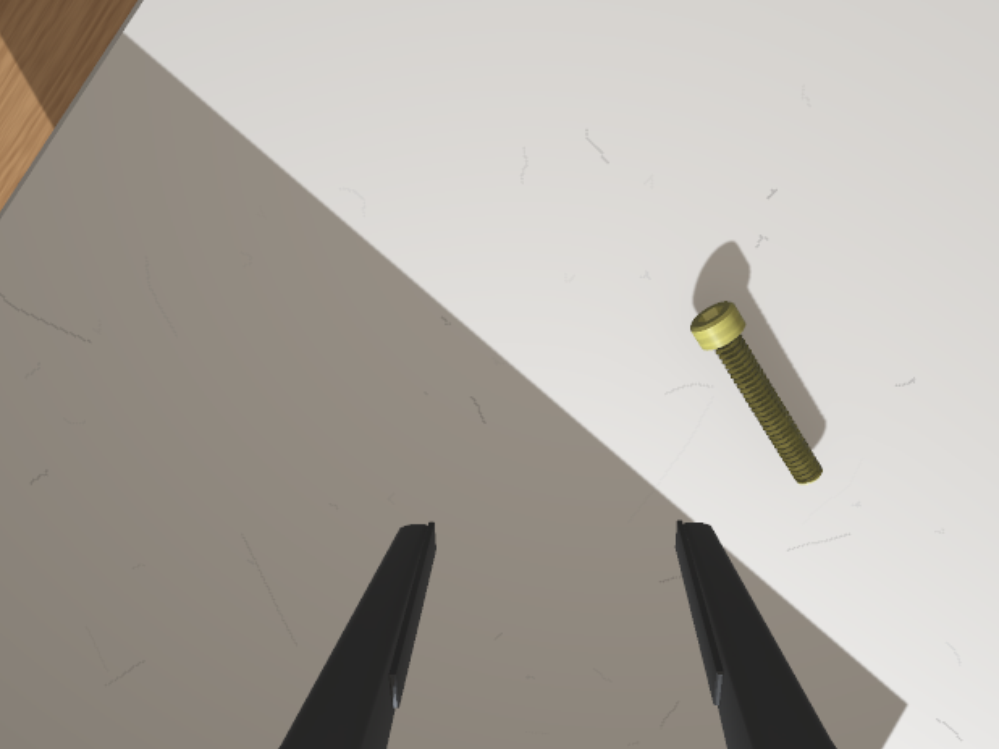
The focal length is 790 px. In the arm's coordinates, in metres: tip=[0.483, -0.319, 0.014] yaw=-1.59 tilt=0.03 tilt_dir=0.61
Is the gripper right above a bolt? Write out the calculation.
Bolt: at (755, 387)
Spot straight below the gripper: (560, 342)
Error right in the image: about 0.061 m
Error up in the image: about -0.011 m
Image right, in the arm's axes = (cos(yaw), sin(yaw)) = (cos(-1.59), sin(-1.59)) = (-0.019, -1.000)
Image up, in the arm's axes = (-sin(yaw), cos(yaw)) = (1.000, -0.019)
Move = error right * image right + error up * image up = 0.061 * (-0.019, -1.000) + (-0.011) * (1.000, -0.019) = (-0.012, -0.061) m
Goal = tip + move = (0.483, -0.319) + (-0.012, -0.061) = (0.471, -0.380) m
Length of the move = sqrt((-0.012)^2 + (-0.061)^2) = 0.062 m
Lined up (within 0.02 m)? 0.062 >= 0.02, so no
